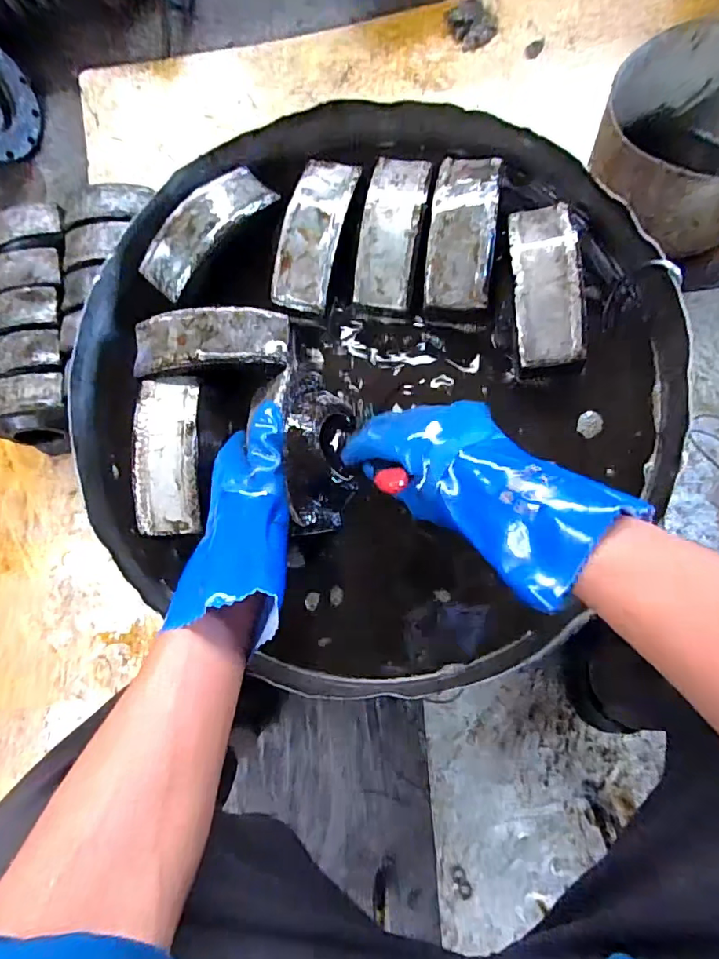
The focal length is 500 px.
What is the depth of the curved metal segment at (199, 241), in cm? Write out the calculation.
Endpoints: (254, 176), (148, 282)
True size ≈ 15.7 cm
Size in the image = √((254 − 148)² + (282 − 176)²) = 150 px
Distance = focal length × true size ÷ size in the image = 500 × 15.7 ÷ 150 = 52.3 cm
